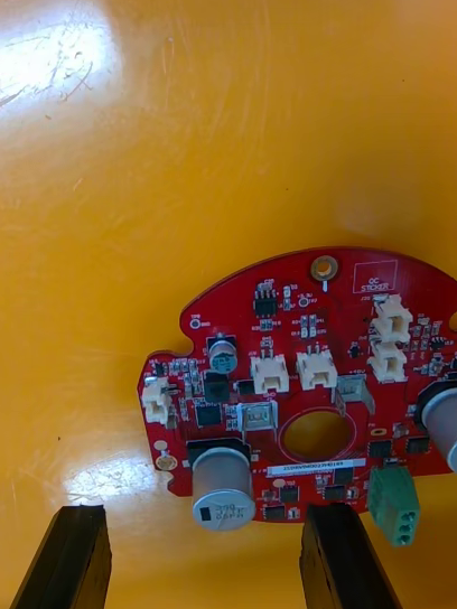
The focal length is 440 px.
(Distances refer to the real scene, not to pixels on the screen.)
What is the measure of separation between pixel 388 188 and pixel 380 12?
3.7 cm

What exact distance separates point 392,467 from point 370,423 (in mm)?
19

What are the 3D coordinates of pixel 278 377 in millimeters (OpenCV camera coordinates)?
(12, 17, 103)

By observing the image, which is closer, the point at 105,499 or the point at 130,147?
the point at 130,147

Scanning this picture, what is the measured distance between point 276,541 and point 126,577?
0.171 feet

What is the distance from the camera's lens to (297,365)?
0.11m

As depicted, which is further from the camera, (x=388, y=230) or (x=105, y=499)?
(x=105, y=499)

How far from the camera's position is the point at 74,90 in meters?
0.10

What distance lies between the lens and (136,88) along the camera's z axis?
9.7 cm

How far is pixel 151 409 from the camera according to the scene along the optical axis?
10.4cm

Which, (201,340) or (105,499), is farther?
(105,499)

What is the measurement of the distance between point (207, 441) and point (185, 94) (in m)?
0.09

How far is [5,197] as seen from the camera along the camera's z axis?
0.338 feet

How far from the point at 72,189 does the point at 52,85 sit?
23mm

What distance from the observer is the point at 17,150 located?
10.0 centimetres

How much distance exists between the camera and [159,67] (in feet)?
0.32

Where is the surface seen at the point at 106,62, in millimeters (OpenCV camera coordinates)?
(-27, -53, 95)

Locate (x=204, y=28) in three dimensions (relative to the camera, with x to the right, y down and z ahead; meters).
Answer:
(-0.005, -0.059, 0.094)

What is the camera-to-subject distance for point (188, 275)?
0.366ft

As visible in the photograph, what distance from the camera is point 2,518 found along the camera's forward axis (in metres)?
0.13
